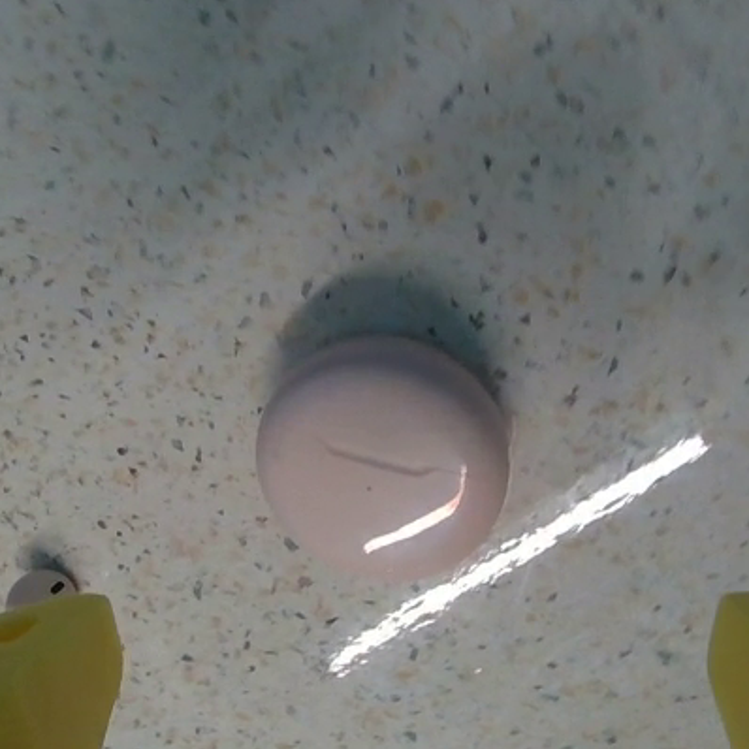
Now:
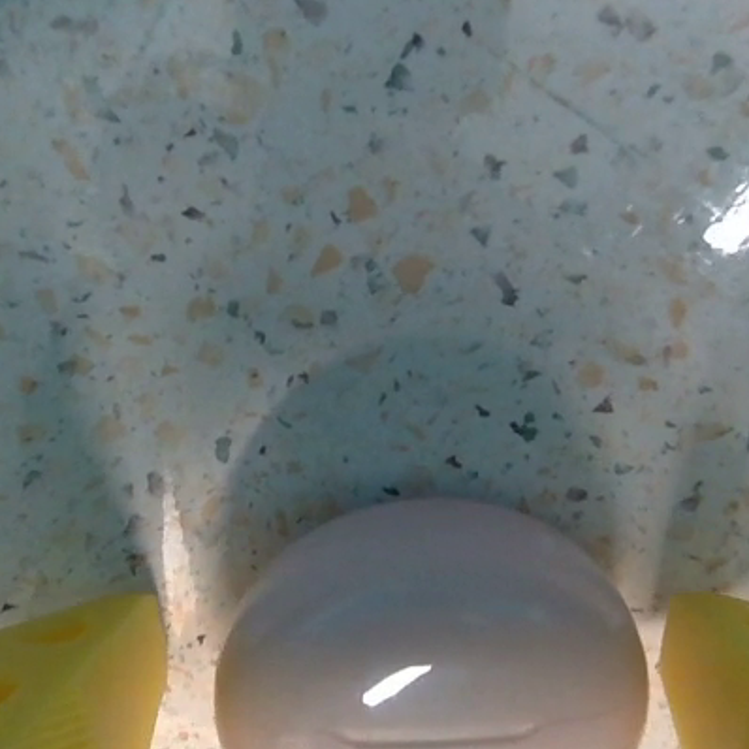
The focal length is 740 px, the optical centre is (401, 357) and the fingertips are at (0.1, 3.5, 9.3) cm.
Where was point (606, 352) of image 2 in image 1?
[531, 286]
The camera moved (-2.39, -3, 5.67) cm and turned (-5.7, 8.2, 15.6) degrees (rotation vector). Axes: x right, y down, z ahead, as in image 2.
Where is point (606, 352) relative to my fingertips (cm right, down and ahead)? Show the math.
Match in image 1: (531, 286)
Lens distortion: small
With the camera's turn undone = (531, 286) rotated by (5.7, -8.2, -15.6) degrees = (392, 195)
Parallax in x = 392 − 606 = -214 px
Pixels from centre = 392 − 401 = -9 px
Depth = (focal length × move right − pixels from centre × move ahead) / parallax = (740 × (-2.39) − (-9) × 5.67) / (-214) = (-1768.6 − (-51.03)) / (-214) = -1717.57 / (-214) = 8.0 cm
Right of the camera = (x − centre x) × depth / focal length = (606 − 401) × 8.0 / 740 = 2.2 cm
Down from the camera = (y − centre y) × depth / focal length = (352 − 357) × 8.0 / 740 = -0.1 cm
Offset = (right, down, depth) − fingertips = (2.2, -0.1, 8.0) − (0.1, 3.5, 9.3) = (2.1, -3.6, -1.3) cm
Is that point where the fingertips would close? no
